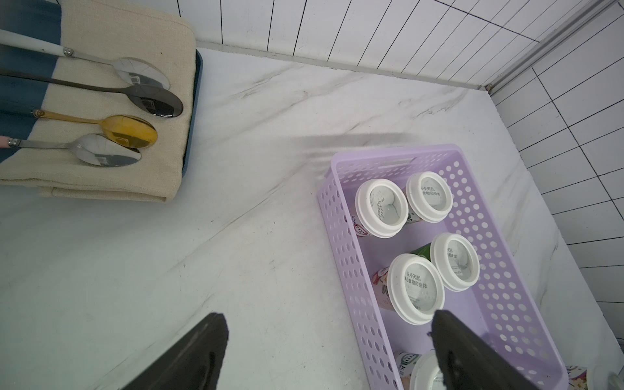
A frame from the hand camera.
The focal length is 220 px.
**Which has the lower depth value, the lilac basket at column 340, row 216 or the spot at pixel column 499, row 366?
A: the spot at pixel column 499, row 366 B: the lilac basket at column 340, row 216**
A

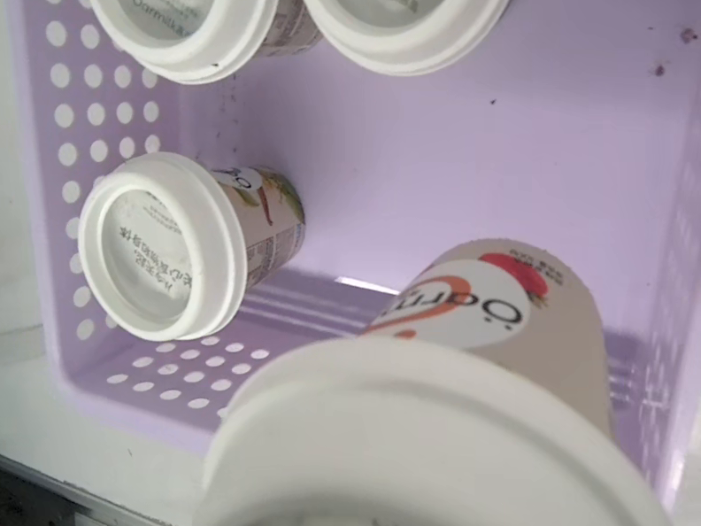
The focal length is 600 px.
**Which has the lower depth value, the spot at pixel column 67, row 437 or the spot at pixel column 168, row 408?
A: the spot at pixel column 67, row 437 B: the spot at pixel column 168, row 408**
B

